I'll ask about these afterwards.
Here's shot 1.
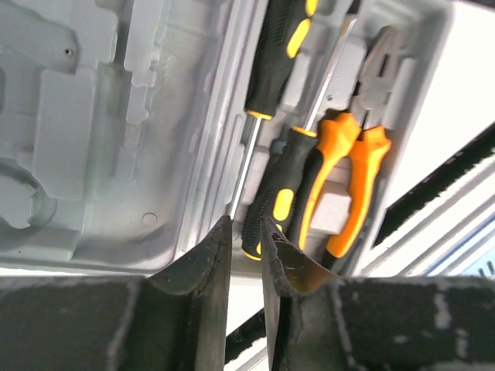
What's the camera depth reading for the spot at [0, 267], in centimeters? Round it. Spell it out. Sixteen centimetres
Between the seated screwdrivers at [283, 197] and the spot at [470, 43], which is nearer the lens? The seated screwdrivers at [283, 197]
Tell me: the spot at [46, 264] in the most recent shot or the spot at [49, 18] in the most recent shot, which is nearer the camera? The spot at [49, 18] in the most recent shot
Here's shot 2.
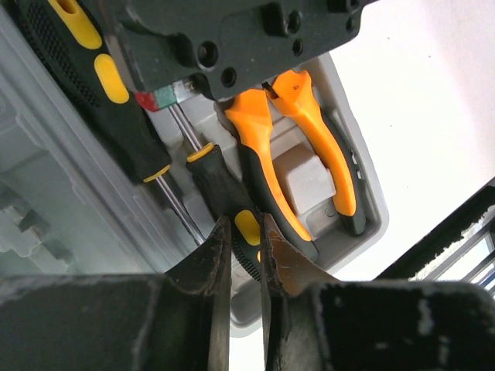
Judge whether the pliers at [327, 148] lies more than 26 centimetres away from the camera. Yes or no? No
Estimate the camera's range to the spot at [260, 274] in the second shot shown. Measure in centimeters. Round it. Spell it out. Fifteen centimetres
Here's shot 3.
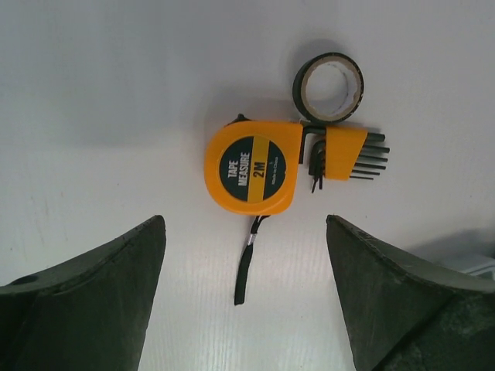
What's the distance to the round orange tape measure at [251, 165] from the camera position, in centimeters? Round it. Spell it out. Eighteen centimetres
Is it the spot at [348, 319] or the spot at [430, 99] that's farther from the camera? The spot at [430, 99]
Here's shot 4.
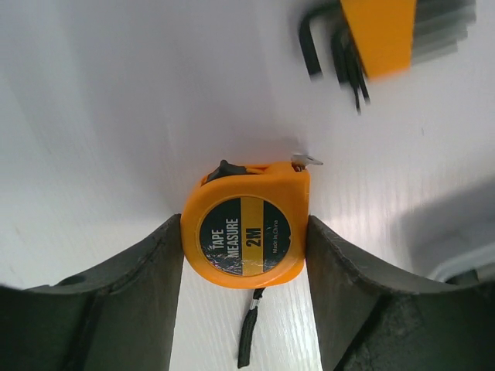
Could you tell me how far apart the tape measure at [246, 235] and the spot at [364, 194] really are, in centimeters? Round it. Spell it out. Six centimetres
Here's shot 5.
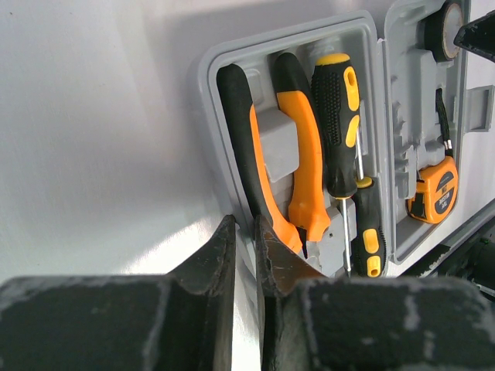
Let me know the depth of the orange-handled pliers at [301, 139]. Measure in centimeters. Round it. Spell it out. Sixteen centimetres
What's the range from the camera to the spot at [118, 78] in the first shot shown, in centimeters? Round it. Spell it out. Fifteen centimetres
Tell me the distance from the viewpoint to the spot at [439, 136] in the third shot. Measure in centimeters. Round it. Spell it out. Twenty-one centimetres
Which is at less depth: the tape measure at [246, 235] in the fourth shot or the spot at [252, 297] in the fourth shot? The tape measure at [246, 235] in the fourth shot
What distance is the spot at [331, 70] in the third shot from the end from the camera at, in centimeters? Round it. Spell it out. Nineteen centimetres
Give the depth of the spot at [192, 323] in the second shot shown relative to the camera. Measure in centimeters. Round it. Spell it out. Five centimetres
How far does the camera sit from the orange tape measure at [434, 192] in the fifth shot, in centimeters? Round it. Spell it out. Twenty-six centimetres
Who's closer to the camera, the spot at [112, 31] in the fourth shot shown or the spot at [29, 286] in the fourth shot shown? The spot at [112, 31] in the fourth shot shown
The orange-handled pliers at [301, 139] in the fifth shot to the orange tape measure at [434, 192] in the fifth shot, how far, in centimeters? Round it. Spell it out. Seventeen centimetres
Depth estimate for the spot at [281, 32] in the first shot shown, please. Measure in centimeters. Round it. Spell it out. Fifteen centimetres
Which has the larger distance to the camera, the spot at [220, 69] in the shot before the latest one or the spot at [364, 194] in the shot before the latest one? The spot at [364, 194] in the shot before the latest one
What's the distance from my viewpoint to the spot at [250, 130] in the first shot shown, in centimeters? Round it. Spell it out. Seventeen centimetres
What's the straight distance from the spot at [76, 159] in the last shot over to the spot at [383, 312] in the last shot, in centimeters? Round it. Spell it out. Twelve centimetres
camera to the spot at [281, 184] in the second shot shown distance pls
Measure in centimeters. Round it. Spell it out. Fifteen centimetres
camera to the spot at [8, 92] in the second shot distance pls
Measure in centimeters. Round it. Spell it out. Eleven centimetres
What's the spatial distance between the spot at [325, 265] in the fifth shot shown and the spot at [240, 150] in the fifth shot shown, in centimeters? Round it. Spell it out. Eleven centimetres
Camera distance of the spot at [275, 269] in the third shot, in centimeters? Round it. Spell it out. Twenty-two centimetres
